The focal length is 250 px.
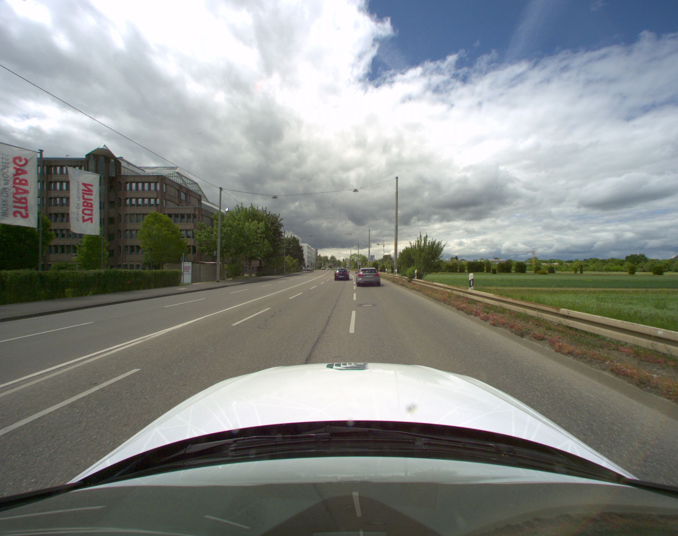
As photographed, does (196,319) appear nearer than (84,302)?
Yes

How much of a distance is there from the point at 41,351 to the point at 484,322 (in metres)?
9.43

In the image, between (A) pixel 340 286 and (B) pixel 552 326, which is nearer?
(B) pixel 552 326

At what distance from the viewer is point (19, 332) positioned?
661cm

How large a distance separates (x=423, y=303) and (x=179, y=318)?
28.1ft

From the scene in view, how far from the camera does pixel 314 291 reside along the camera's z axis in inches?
635

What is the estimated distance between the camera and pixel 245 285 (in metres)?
25.2

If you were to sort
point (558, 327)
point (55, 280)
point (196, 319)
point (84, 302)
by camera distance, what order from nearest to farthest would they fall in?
point (558, 327)
point (196, 319)
point (84, 302)
point (55, 280)

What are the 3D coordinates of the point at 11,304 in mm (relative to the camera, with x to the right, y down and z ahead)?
(-14676, 1652, 11212)

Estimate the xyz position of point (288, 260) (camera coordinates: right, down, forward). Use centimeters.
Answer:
(-1438, -167, 6646)

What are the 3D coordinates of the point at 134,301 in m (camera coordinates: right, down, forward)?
(-10.75, 1.78, 13.04)

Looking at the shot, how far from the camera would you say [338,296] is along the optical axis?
13.3 m

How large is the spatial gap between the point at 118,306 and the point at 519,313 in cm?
1492

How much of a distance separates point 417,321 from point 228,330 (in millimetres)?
4889

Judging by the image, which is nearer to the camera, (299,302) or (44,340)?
(44,340)

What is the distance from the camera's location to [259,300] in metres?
12.2

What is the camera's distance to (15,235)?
26.8m

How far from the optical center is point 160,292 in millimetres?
16507

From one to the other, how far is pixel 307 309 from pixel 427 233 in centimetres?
1118

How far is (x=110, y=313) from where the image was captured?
9279mm

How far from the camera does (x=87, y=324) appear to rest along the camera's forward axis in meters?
7.52

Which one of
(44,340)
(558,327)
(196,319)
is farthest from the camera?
(196,319)

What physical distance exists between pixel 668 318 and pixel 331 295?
43.1 feet
